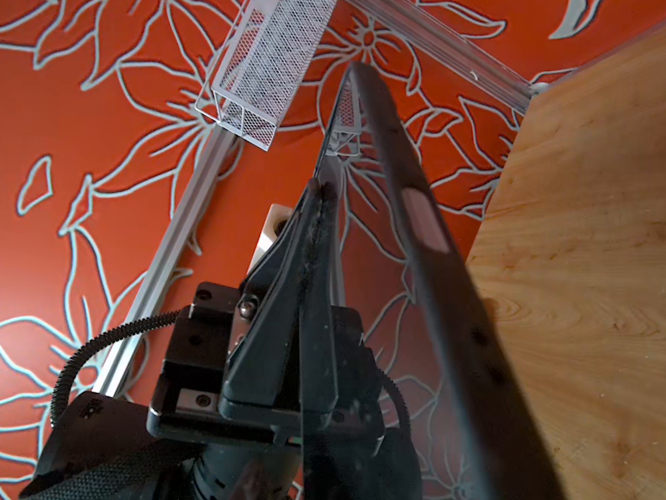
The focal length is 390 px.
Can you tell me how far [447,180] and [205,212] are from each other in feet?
1.355

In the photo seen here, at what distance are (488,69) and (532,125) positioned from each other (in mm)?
131

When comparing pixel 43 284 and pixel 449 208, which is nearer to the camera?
pixel 43 284

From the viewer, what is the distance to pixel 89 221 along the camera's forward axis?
57.4 cm

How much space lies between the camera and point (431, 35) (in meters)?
0.665

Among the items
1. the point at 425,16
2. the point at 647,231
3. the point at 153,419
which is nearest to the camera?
the point at 153,419

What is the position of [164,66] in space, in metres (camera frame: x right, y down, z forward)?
(-0.258, -0.261, 0.596)

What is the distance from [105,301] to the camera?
579 mm

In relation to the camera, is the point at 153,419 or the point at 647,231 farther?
the point at 647,231

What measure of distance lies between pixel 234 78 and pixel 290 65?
0.233 ft

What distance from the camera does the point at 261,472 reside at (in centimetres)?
9.1

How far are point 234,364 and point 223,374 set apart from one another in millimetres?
15

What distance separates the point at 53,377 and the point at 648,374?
2.322 feet

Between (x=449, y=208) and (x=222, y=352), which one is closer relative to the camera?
(x=222, y=352)

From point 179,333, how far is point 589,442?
339 millimetres

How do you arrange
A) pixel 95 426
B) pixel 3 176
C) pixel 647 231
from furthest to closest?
pixel 3 176
pixel 647 231
pixel 95 426

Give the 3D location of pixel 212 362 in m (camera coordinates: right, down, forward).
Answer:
(-0.055, 0.047, 0.175)

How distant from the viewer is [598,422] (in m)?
0.329

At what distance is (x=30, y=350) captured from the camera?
0.558 meters

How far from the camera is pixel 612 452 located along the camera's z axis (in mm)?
309

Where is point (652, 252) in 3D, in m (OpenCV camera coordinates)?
(0.280, 0.002, 0.348)

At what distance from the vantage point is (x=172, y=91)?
1.964ft

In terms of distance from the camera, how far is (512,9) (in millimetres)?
571
